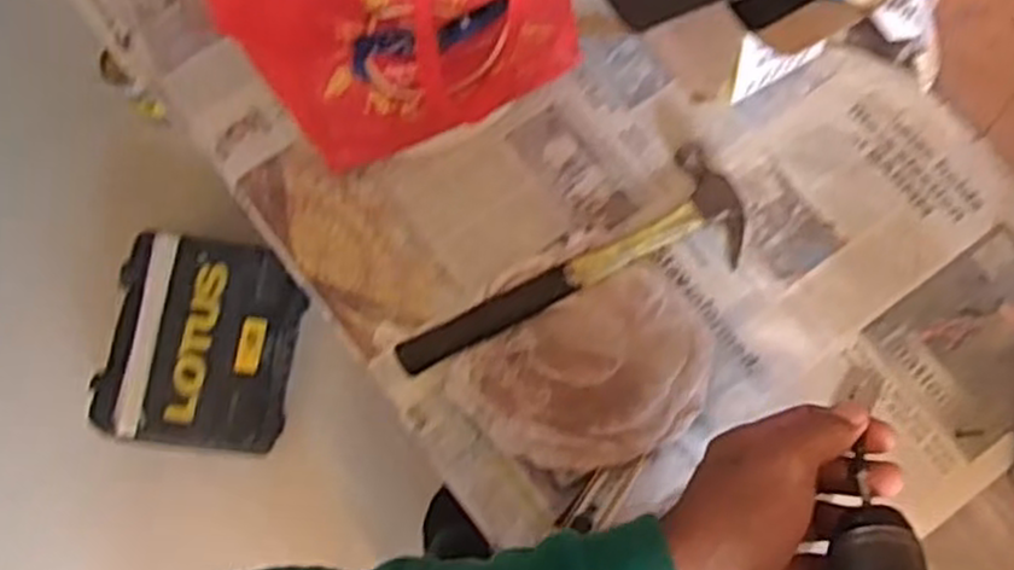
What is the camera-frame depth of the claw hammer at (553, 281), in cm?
70.4
